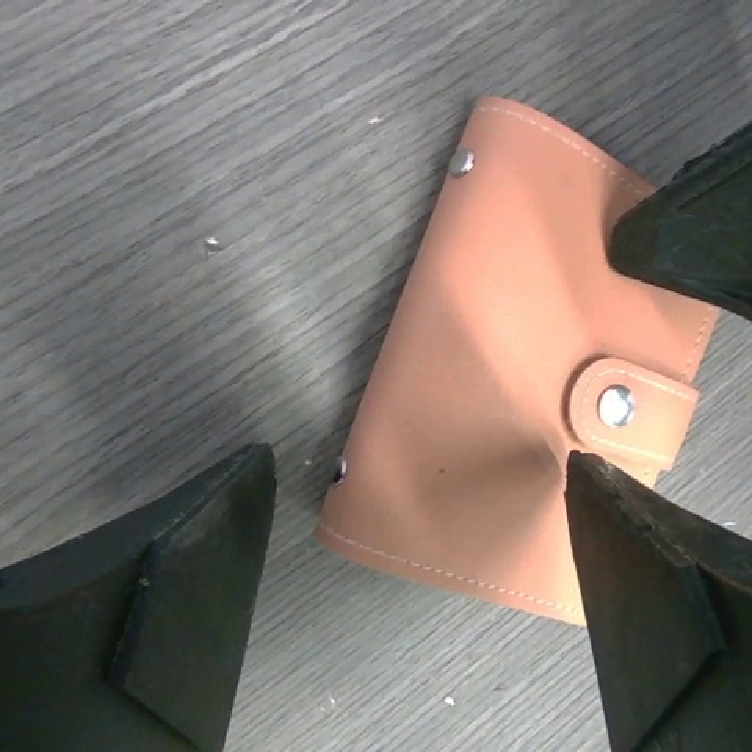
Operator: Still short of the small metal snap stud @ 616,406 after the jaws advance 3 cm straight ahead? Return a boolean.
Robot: False
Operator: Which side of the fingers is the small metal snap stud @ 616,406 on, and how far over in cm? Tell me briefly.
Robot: Estimate: 5 cm right.
